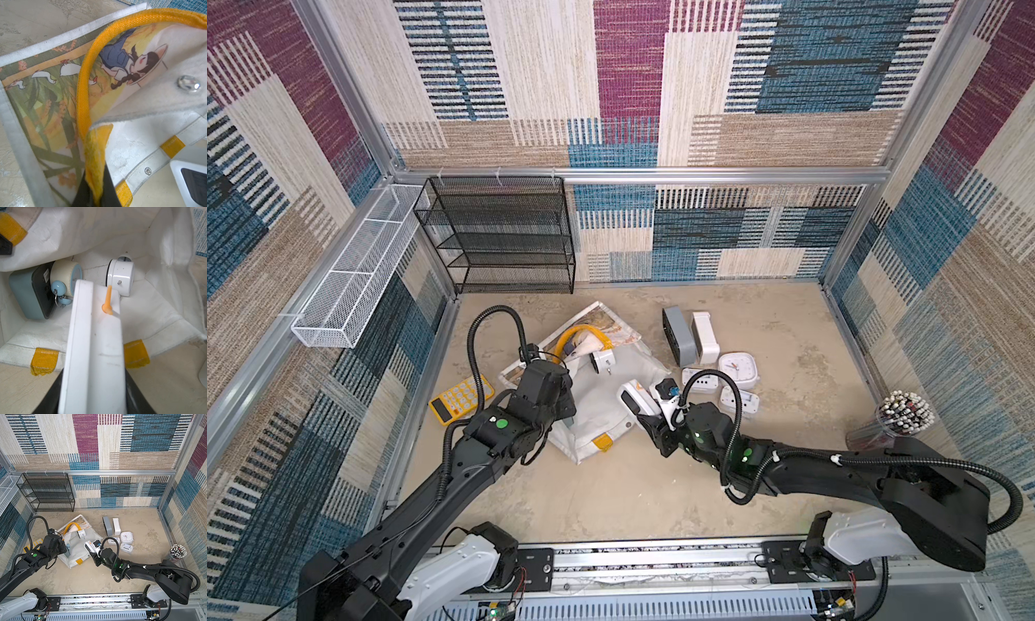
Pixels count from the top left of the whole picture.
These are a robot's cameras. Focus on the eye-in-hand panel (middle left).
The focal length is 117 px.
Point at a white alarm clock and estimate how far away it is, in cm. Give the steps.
Pixel: (121, 277)
Endpoints: (107, 272), (133, 276)
Apparent size = sqrt((133 - 107)^2 + (276 - 272)^2) = 26 px
Real size: about 5.6 cm
Depth = focal length * real size / apparent size = 117 * 5.6 / 26 = 25.2 cm
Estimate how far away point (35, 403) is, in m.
0.191
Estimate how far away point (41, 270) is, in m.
0.231
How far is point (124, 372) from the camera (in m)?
0.084
